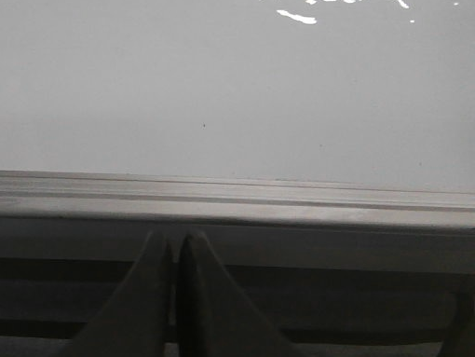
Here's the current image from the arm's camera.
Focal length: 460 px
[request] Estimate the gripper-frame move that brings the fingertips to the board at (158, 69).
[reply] 0.7 cm to the left / 2.6 cm up / 10.7 cm forward
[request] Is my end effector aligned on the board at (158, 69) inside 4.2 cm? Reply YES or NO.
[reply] YES
